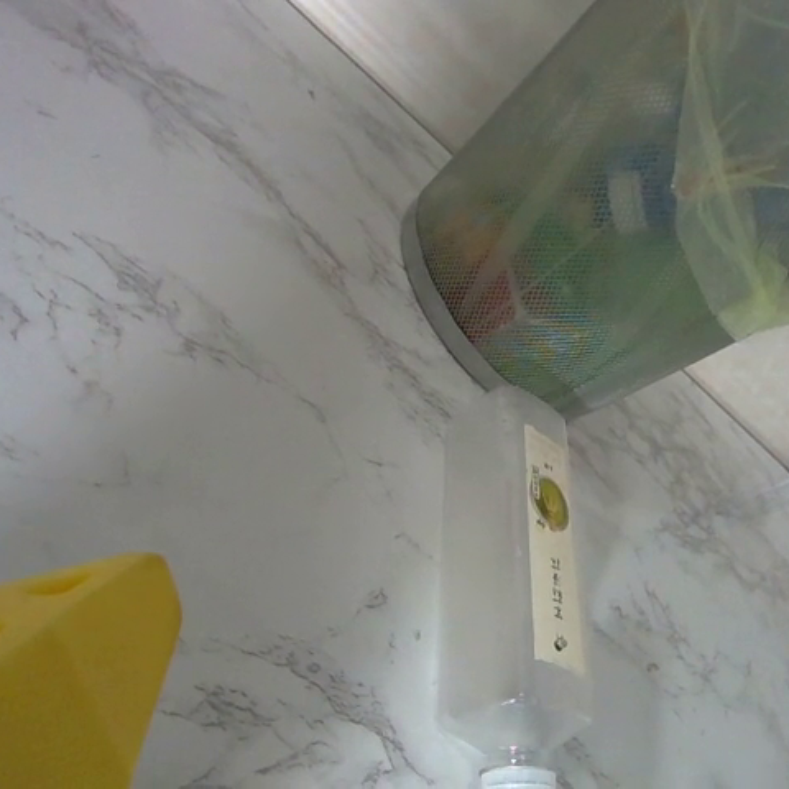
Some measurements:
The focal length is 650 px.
Say someone nudges the pale bottle located at (x=516, y=592) straight away from the middle of the picture. Would it slide left or right?

right

Which way, right or left, is the correct direction to pan the camera to centre the pale bottle located at (x=516, y=592)?

right

Would pulling the bin located at (x=627, y=214) to the left bring it closer to the centre of the photo?

yes

